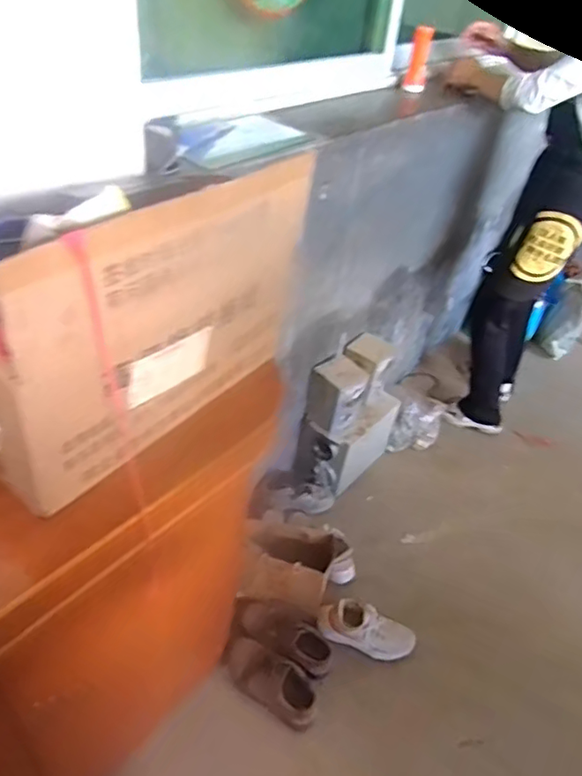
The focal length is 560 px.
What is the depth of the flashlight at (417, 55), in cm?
166.3
